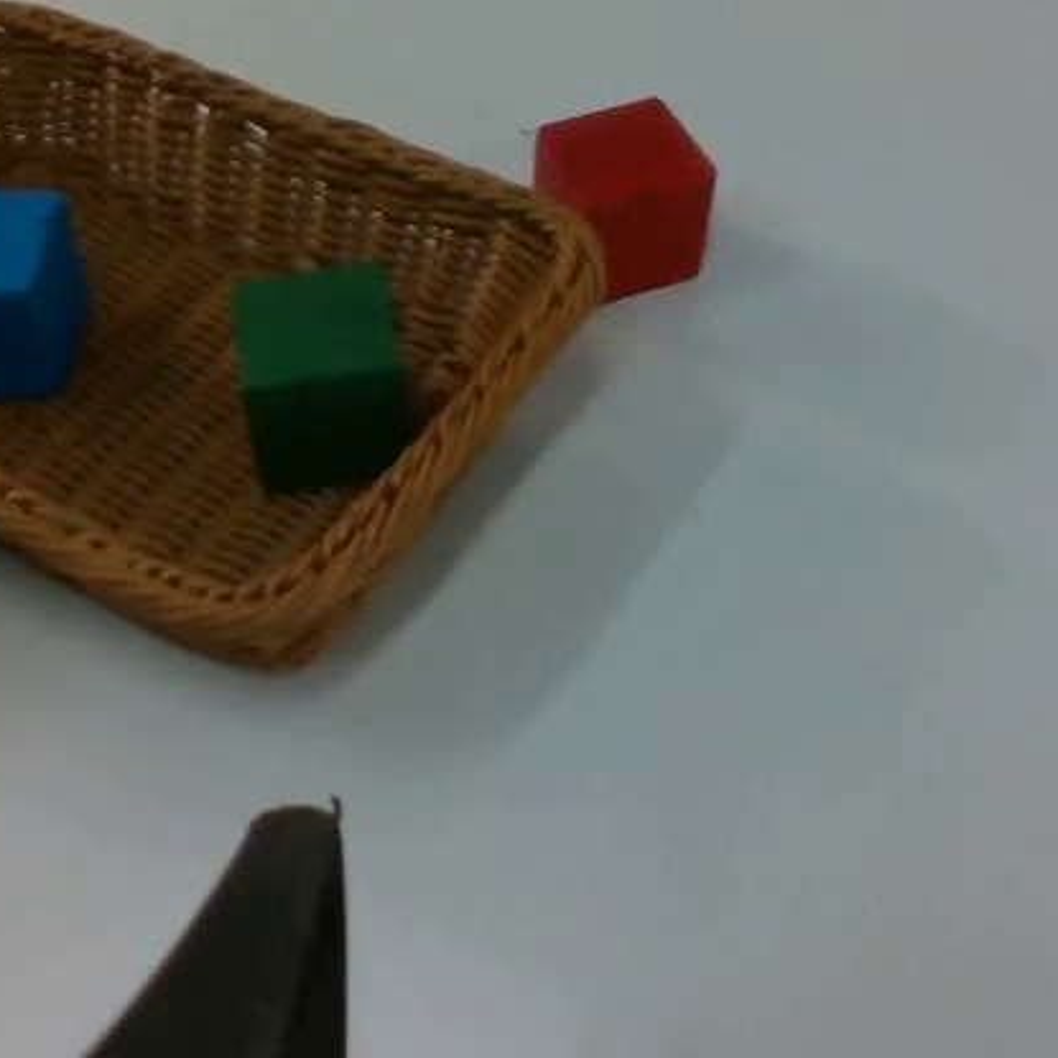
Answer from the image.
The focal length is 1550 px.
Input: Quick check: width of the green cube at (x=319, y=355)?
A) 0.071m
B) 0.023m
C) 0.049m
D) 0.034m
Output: C)
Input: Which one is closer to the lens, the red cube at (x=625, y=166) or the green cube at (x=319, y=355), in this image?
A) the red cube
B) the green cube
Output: B)
